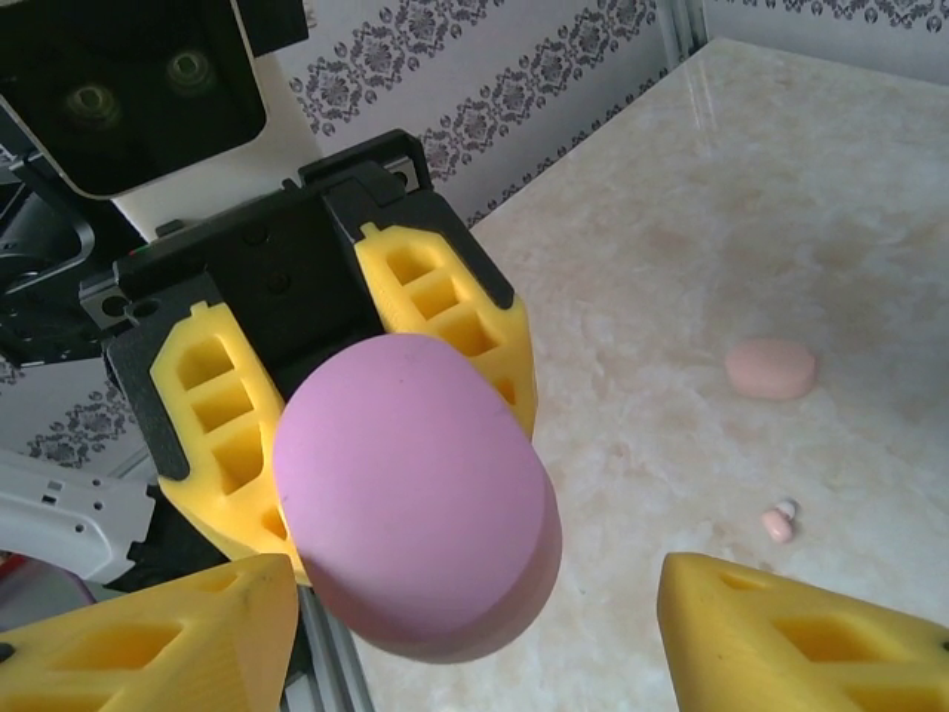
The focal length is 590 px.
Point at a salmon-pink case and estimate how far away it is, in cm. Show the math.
Position in the image: (770, 368)
Endpoints: (771, 338), (771, 399)
Apparent size = 399 - 338 = 61 px
Real size ≈ 4.5 cm
Depth = focal length × real size / apparent size = 590 × 4.5 / 61 = 43.5 cm
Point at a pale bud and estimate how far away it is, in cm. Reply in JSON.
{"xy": [779, 519], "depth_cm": 36.8}
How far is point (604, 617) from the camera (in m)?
0.394
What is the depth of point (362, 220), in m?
0.138
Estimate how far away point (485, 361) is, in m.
0.120
